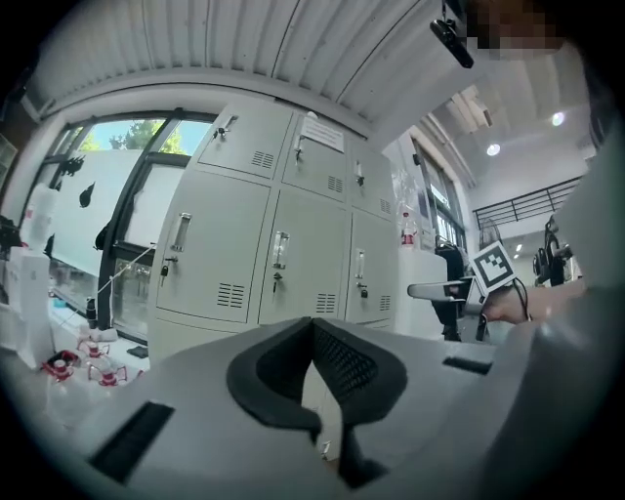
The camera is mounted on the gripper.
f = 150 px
<question>depth from camera for the spot at pixel [373, 351]
(Unit: cm)</question>
<answer>6.1 cm</answer>
<question>Would the spot at pixel [289, 304] be more than 30 cm from the camera in this shot? Write 1 for yes and 0 for no.</question>
<answer>1</answer>
<question>Work out whether the spot at pixel [304, 168] or the spot at pixel [252, 267] is the more distant one.</question>
<answer>the spot at pixel [304, 168]</answer>
